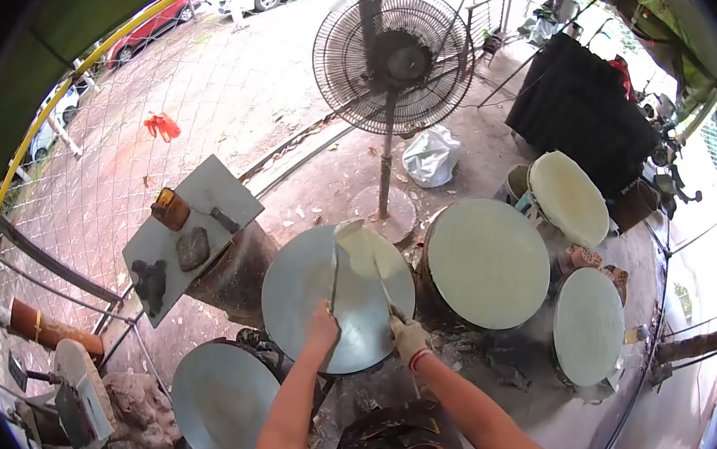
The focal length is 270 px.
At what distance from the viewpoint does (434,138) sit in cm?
173.7

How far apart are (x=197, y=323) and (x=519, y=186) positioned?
2.10m

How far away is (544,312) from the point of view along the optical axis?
0.60 m

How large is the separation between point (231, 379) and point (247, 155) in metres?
1.95

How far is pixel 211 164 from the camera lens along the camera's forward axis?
76.1 centimetres

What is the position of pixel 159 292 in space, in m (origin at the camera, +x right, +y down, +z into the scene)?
(-0.544, 0.172, 0.551)

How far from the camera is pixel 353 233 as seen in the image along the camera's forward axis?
2.242 ft

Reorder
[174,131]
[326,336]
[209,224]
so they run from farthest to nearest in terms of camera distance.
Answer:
[174,131] → [209,224] → [326,336]

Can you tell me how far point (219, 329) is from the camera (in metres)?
1.35

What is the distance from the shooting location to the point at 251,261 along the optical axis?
774mm

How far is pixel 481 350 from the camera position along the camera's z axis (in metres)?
1.01

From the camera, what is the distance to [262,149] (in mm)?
2097

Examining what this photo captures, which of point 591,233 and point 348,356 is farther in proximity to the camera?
point 591,233

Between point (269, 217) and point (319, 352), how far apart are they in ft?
4.45

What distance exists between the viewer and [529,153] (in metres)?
1.94

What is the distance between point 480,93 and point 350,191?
2.07 metres

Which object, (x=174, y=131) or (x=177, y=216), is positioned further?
(x=174, y=131)

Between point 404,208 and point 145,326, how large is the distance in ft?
6.70

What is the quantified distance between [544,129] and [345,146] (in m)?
1.64

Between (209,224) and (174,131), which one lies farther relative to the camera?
(174,131)

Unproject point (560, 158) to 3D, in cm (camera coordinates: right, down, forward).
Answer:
(76.0, -26.5, 76.5)

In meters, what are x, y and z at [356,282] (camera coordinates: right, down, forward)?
(-0.005, 0.144, 0.645)

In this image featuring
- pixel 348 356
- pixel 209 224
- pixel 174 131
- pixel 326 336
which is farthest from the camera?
pixel 174 131
